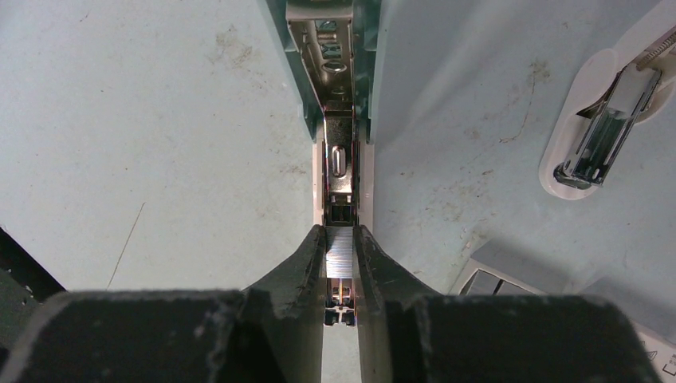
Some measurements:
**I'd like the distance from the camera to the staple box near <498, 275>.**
0.170 meters.

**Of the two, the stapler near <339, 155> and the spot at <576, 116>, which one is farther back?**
The spot at <576, 116>.

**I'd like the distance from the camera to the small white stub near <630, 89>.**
0.141 meters.

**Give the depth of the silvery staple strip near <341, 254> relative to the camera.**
0.151 meters.

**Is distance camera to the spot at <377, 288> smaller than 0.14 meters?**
Yes.

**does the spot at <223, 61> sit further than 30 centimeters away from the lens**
No.

